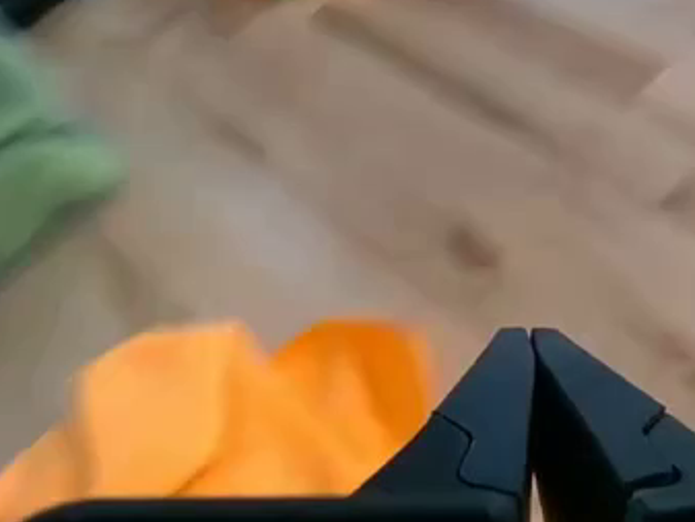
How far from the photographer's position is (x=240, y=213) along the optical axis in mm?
394

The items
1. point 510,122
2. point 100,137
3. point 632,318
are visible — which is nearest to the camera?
point 632,318

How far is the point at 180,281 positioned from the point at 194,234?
0.100ft

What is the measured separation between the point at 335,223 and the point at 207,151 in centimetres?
11.4

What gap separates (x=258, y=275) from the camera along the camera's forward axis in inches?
14.44

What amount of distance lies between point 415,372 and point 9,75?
0.265 metres

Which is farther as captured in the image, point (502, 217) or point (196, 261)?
point (196, 261)

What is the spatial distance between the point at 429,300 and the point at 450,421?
24.9cm

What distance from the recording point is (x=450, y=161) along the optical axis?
0.356 meters

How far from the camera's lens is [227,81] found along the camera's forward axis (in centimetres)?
46.0

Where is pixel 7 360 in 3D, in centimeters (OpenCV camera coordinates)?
(-18.2, 5.4, 40.5)

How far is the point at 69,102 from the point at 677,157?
41.7 cm

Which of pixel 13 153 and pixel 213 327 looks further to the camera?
pixel 13 153

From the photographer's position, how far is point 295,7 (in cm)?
47.5

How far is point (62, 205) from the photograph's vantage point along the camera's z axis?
426mm

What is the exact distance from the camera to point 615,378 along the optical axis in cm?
8.1

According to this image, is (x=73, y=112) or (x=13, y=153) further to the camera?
(x=73, y=112)

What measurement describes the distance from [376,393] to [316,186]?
13.6 cm

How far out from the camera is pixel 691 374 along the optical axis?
25.4 cm

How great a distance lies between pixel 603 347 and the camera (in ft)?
0.899

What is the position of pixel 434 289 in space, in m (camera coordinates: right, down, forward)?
(0.042, 0.014, 0.321)

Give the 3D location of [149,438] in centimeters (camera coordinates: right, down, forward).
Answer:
(-7.9, 7.3, 29.6)

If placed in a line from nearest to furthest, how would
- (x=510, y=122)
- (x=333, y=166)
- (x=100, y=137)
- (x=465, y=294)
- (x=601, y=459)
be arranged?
(x=601, y=459), (x=465, y=294), (x=510, y=122), (x=333, y=166), (x=100, y=137)
